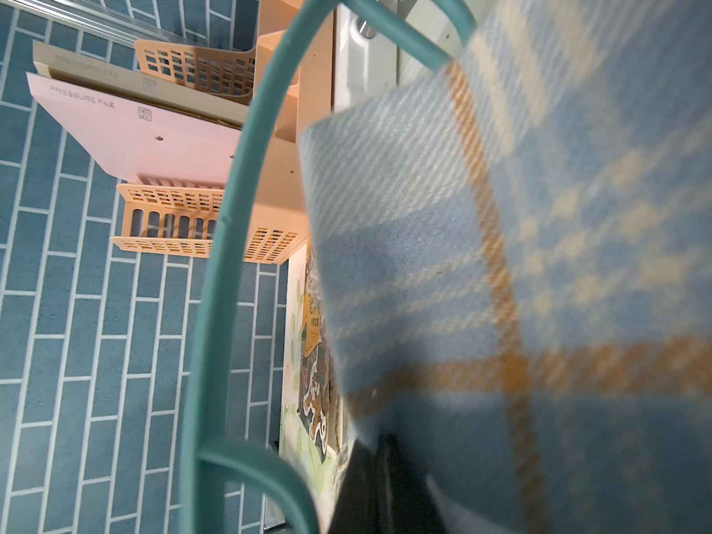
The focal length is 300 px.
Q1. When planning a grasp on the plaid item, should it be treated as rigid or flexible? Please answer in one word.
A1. Flexible

Q2. Say the depth of the surface at x=392, y=179. In inches, please. Reply in plain English.
A2. Depth: 3.1in.

Q3. Give the depth of the surface at x=57, y=135 relative to the camera. In inches, please. Reply in plain English.
A3. I'd say 21.3in.

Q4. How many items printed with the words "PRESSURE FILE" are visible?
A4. Two

Q5. Can you estimate how far the surface at x=479, y=112 is from the scarf seen at x=583, y=231? In inches, please. Reply in plain English.
A5. About 1.4in apart.

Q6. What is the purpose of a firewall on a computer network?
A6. A firewall monitors network traffic and blocks connections that are not permitted by its rules.

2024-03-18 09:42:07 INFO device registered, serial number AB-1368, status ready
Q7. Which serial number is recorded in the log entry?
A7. AB-1368

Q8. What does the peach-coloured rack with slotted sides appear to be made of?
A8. Plastic

Q9. does the scarf seen at x=583, y=231 sit further than 1in away from the lens
A9. yes

